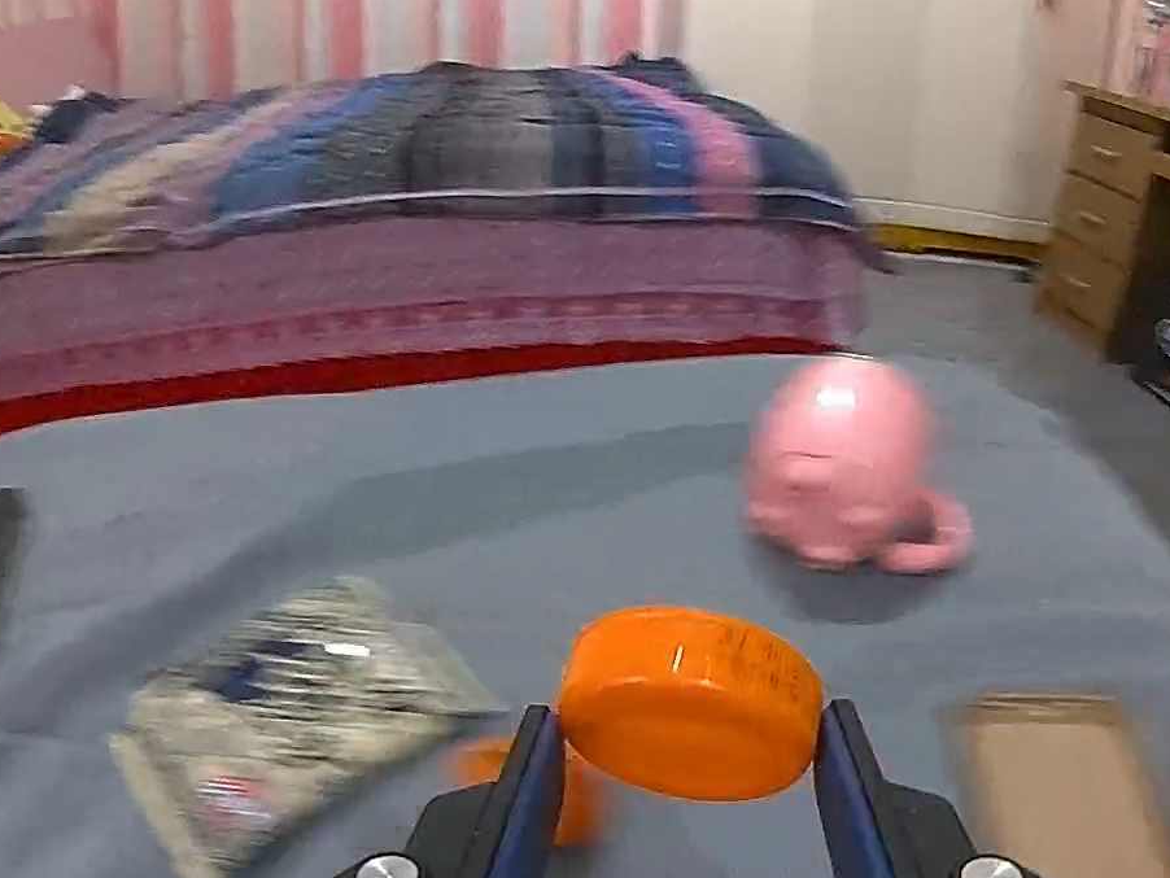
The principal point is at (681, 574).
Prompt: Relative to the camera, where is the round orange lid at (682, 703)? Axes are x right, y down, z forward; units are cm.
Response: [0.0, 2.3, 10.5]

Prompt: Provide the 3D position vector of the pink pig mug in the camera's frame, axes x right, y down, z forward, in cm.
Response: [6.4, -3.4, 32.1]

